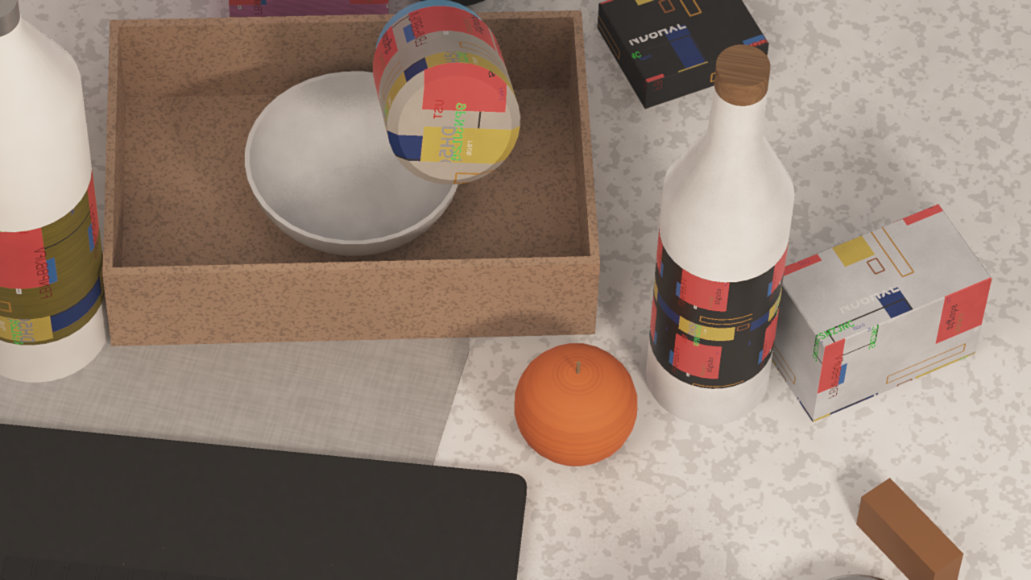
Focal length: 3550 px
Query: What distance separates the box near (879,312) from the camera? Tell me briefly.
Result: The box near (879,312) has a depth from the camera of 2.13m.
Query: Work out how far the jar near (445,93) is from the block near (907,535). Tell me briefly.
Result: The distance of the jar near (445,93) from the block near (907,535) is about 0.38m.
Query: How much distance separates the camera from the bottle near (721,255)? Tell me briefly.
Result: From where the picture was taken, the bottle near (721,255) is about 2.03m away.
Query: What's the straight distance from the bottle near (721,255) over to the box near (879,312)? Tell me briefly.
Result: Measured in 3D, the distance from the bottle near (721,255) to the box near (879,312) is 0.14m.
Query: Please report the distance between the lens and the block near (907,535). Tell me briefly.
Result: The block near (907,535) has a depth from the camera of 2.10m.
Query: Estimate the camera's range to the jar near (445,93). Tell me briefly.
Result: Seen from the camera, the jar near (445,93) lies at a depth of 2.12m.
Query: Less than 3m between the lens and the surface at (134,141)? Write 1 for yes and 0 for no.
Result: 1
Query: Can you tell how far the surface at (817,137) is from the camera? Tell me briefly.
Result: The surface at (817,137) sits 2.31m from the camera.
